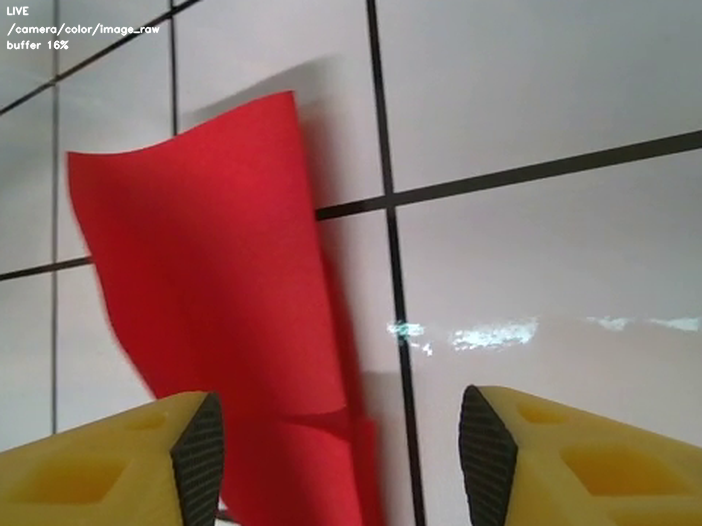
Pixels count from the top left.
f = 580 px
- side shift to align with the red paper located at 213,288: 43 mm left
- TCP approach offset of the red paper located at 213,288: 101 mm
